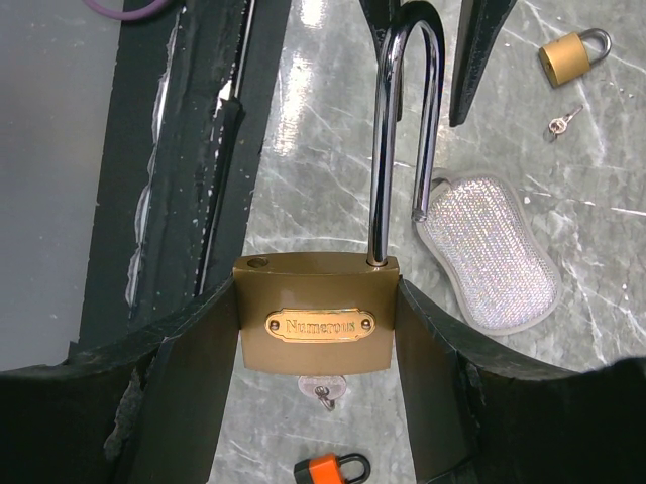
small brass padlock pixel:
x=570, y=55
depth at the point at x=336, y=208:
15.0 inches
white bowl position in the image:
not in view
the large brass padlock observed depth:
5.4 inches
